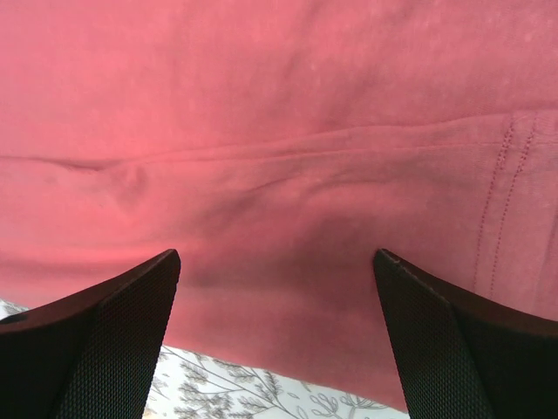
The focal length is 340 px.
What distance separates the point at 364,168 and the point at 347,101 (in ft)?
0.09

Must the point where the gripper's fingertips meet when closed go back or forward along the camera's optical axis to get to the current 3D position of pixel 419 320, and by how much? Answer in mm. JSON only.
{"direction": "back", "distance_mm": 48}

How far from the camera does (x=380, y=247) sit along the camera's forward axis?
15.1 centimetres

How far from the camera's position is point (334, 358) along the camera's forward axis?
176 millimetres

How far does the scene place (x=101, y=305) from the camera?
86 mm

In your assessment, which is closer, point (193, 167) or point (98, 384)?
point (98, 384)

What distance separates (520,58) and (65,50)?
197 millimetres

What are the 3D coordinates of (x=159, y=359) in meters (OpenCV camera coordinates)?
(-0.076, 0.093, 0.216)

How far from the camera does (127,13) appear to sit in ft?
0.50

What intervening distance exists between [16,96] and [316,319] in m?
0.20

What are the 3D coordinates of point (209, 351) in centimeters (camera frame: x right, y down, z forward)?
(-4.1, 8.1, 20.1)

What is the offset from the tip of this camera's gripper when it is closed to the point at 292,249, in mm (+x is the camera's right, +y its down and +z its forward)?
(8, -2, 15)

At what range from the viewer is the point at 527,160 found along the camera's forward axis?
12.4cm

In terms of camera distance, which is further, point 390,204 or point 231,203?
point 231,203

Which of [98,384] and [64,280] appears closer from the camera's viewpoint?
[98,384]

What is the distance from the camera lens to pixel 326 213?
0.15 meters

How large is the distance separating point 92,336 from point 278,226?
0.10m

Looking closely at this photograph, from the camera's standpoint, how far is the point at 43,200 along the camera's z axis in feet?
0.67

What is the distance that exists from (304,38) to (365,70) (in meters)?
0.03

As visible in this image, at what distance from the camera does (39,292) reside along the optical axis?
231mm

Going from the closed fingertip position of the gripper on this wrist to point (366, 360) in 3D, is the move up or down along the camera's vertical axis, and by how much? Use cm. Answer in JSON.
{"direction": "down", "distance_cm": 5.4}

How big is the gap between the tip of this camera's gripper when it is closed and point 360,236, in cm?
3.9

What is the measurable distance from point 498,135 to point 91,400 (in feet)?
0.50

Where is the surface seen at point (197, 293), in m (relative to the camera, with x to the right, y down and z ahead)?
(-0.045, 0.045, 0.190)

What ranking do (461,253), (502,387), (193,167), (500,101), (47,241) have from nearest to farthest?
(502,387), (500,101), (461,253), (193,167), (47,241)

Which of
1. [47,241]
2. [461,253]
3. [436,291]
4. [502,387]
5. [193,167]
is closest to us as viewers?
[502,387]

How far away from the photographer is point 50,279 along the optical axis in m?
0.22
